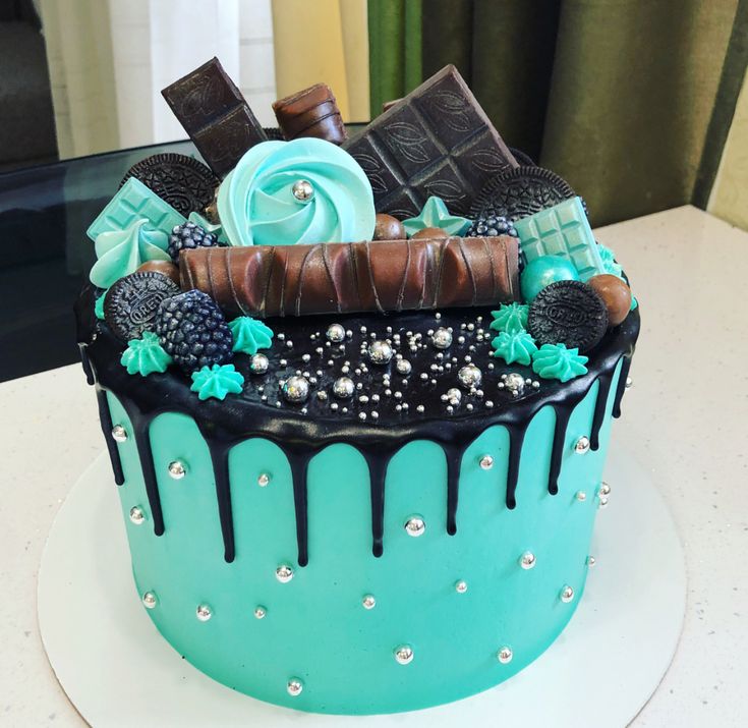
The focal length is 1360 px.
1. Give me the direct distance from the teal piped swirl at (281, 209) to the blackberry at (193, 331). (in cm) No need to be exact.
7 cm
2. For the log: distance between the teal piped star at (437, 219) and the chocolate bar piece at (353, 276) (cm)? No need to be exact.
6 cm
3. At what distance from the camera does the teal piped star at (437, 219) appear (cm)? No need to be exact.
51 cm
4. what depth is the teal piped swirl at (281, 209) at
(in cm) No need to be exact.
48 cm
